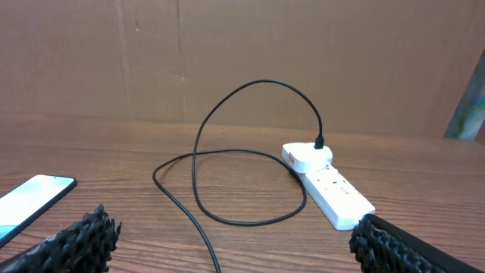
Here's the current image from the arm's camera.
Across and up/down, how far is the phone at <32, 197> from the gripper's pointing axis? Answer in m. Shift 0.303 metres to the left and 0.158 metres down.
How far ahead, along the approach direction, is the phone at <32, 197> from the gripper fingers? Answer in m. 0.211 metres along the approach axis.
